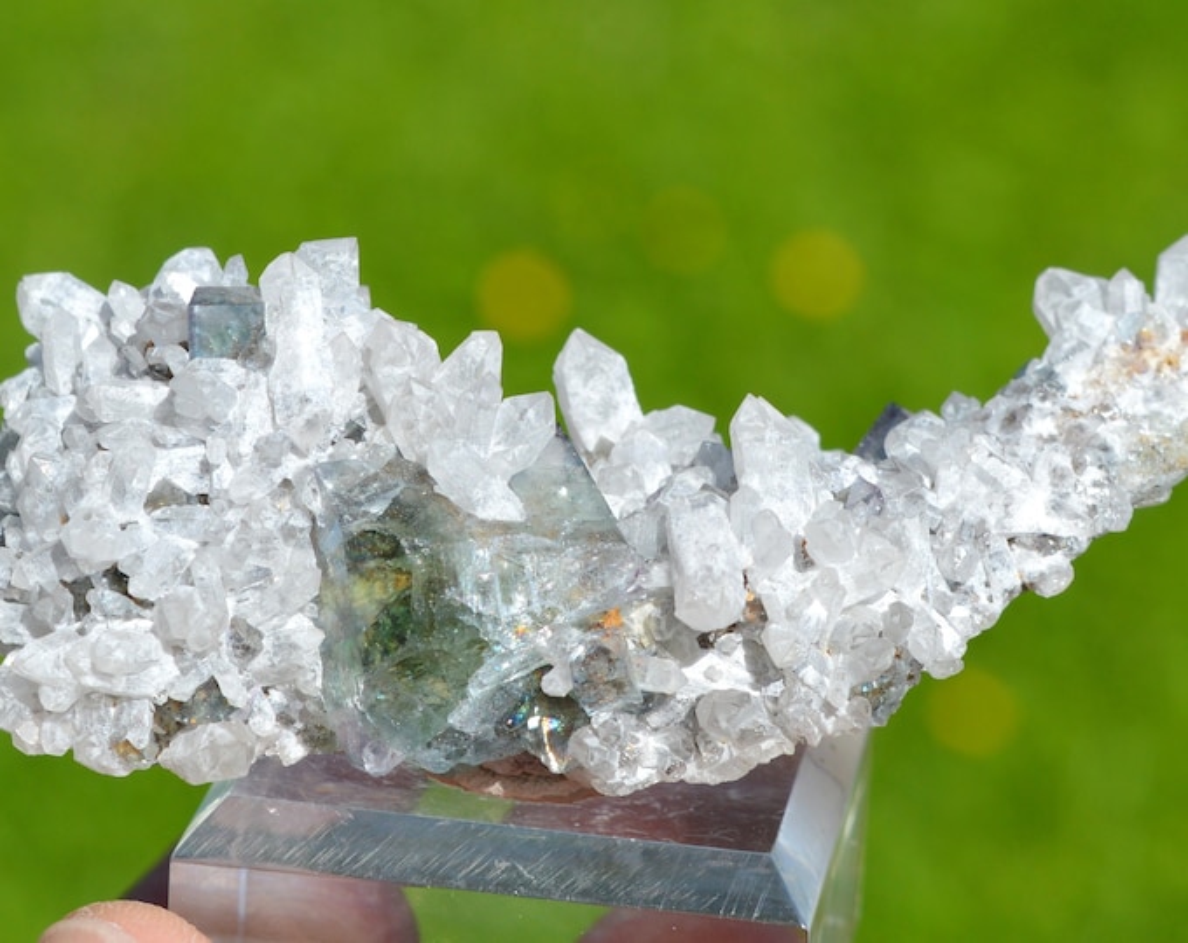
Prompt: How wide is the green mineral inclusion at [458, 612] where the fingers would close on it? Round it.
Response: Around 0.02m

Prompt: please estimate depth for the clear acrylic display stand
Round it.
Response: Around 0.17m

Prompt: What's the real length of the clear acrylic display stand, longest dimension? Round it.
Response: Around 0.05m

